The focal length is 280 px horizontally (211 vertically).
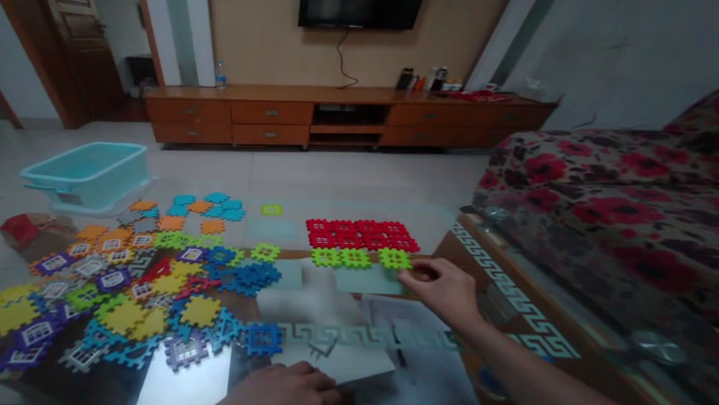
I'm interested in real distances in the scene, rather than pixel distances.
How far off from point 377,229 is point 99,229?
60.6 centimetres

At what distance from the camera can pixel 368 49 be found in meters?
1.92

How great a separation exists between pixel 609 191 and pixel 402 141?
116.9 cm

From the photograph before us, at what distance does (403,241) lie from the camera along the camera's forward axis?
0.66 m

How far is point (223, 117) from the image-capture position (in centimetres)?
160.3

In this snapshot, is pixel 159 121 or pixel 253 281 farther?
pixel 159 121

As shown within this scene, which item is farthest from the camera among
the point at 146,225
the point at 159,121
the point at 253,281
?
the point at 159,121

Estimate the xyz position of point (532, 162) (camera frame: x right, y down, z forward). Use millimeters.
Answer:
(567, -189, 1194)

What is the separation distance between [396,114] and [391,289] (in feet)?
5.31

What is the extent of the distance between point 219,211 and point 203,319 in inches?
12.43

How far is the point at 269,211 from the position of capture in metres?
0.68

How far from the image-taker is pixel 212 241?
532 millimetres

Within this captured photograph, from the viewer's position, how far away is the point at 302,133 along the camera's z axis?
1.84m

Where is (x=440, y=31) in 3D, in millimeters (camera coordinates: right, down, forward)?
(510, -1474, 1987)

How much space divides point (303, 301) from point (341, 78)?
1.96 m

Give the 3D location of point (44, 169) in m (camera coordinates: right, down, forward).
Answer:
(-0.670, -0.090, 0.443)

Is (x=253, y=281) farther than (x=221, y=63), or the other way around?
(x=221, y=63)

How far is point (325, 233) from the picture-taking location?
627 millimetres

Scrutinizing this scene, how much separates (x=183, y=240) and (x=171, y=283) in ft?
0.40

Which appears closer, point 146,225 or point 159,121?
point 146,225

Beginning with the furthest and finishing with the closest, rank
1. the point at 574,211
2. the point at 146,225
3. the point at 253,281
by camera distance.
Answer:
1. the point at 574,211
2. the point at 146,225
3. the point at 253,281

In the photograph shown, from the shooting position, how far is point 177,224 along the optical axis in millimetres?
547

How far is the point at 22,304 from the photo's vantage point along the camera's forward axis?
313mm
